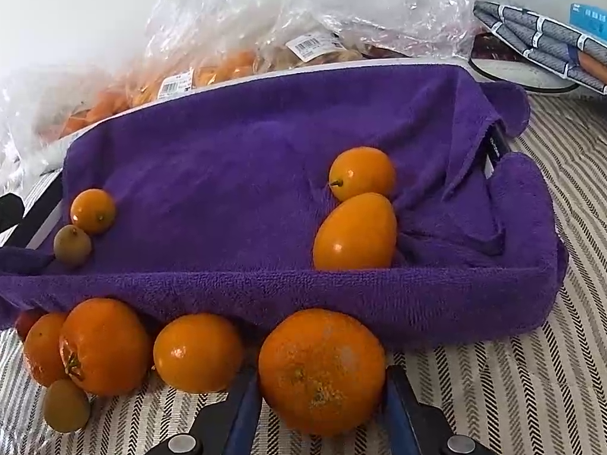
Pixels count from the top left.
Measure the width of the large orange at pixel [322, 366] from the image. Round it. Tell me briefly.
Close to 4 centimetres.
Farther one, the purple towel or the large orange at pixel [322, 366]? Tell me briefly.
Farther: the purple towel
